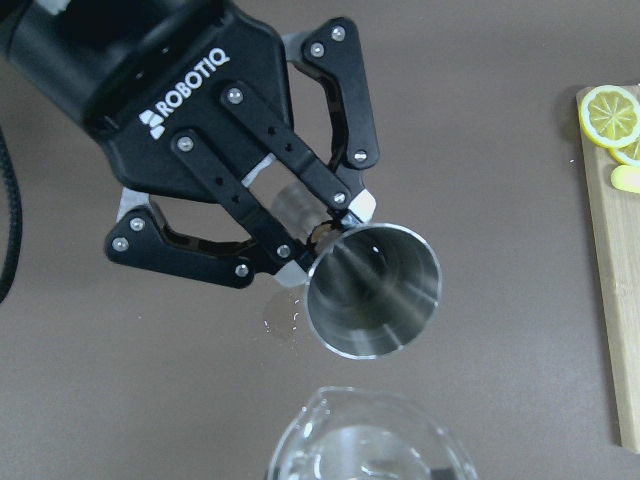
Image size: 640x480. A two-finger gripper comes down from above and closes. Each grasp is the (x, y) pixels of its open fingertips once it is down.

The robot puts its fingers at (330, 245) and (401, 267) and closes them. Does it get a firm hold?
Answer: No

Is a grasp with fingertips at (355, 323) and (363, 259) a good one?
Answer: No

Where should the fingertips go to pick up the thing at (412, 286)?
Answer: [[350, 382], [368, 203]]

